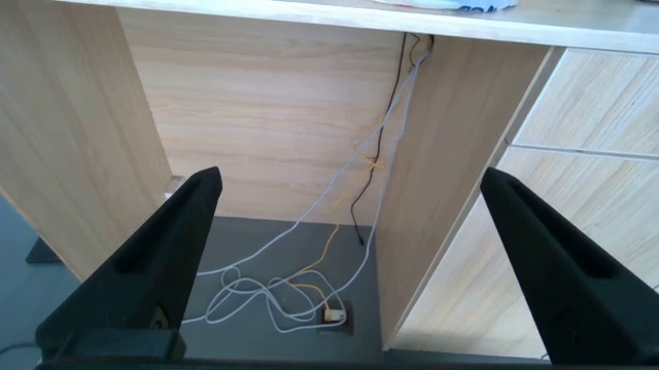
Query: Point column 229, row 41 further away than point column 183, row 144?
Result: No.
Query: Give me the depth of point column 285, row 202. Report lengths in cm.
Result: Maybe 113.3 centimeters.
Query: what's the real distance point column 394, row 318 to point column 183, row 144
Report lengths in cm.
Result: Close to 73.1 centimeters.
